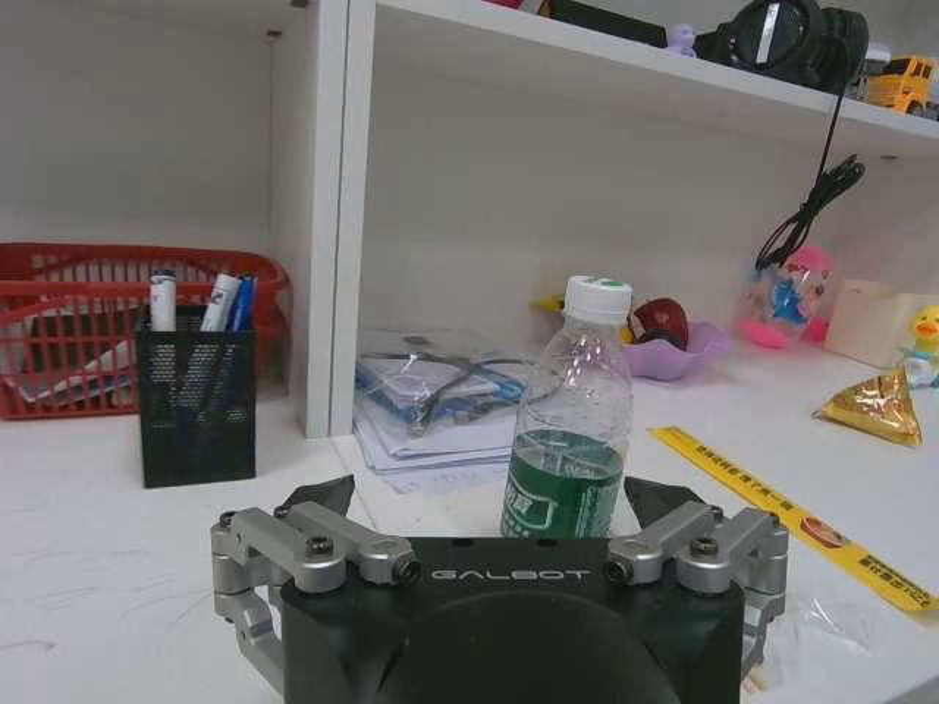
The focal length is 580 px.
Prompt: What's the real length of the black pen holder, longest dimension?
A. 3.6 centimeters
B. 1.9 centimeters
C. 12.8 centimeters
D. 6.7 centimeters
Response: C.

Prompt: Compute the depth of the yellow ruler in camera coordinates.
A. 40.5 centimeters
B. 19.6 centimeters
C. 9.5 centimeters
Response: A.

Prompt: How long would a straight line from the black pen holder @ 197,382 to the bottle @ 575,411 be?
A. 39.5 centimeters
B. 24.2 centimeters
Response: B.

